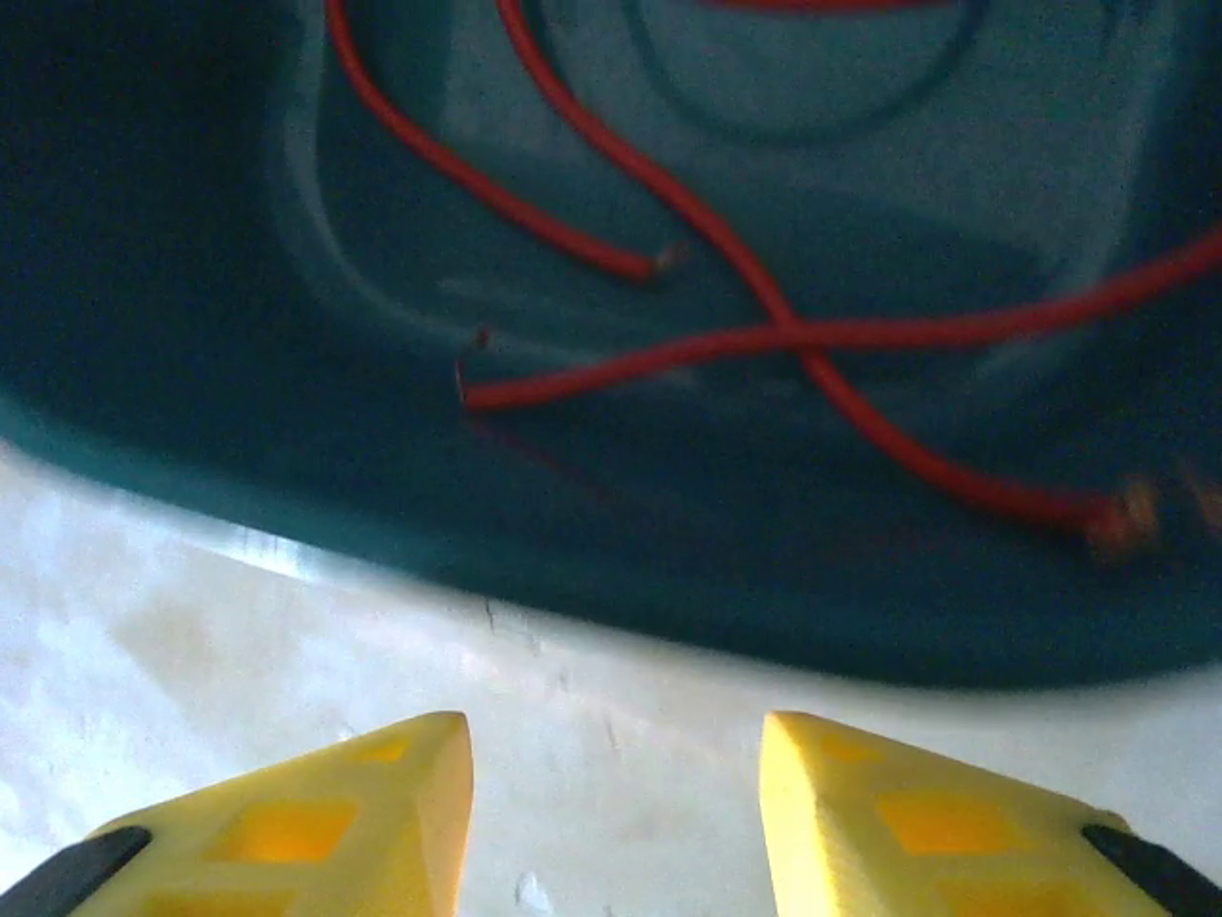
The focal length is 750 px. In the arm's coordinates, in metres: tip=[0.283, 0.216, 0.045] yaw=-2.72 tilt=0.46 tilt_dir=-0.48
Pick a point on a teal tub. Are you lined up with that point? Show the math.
Teal tub: pixel (191, 287)
Spot straight below the gripper: (677, 653)
Gap right in the image ~ -0.067 m
Gap up in the image ~ 0.059 m
Image right, in the arm's axes = (cos(yaw), sin(yaw)) = (cos(-2.72), sin(-2.72)) = (-0.912, -0.409)
Image up, in the arm's axes = (-sin(yaw), cos(yaw)) = (0.409, -0.912)
Move = gap right * image right + gap up * image up = -0.067 * (-0.912, -0.409) + 0.059 * (0.409, -0.912) = (0.085, -0.026) m
Target = tip + move = (0.283, 0.216) + (0.085, -0.026) = (0.368, 0.190) m
Length of the move = sqrt(0.085**2 + (-0.026)**2) = 0.089 m
Lined up (within 0.02 m)? 0.089 >= 0.02, so no
